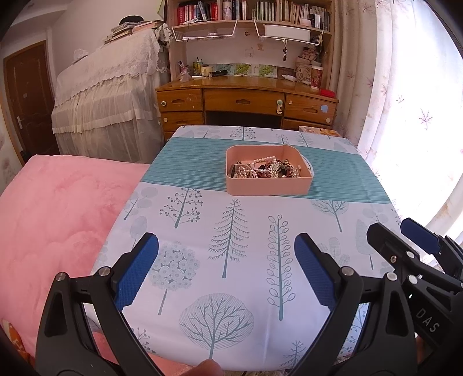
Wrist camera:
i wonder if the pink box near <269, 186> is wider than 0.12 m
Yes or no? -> Yes
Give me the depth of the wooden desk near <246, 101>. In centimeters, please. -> 101.0 cm
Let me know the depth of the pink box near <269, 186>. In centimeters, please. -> 34.7 cm
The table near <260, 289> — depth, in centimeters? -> 22.0 cm
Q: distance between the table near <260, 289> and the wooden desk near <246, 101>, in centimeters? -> 102.6 cm
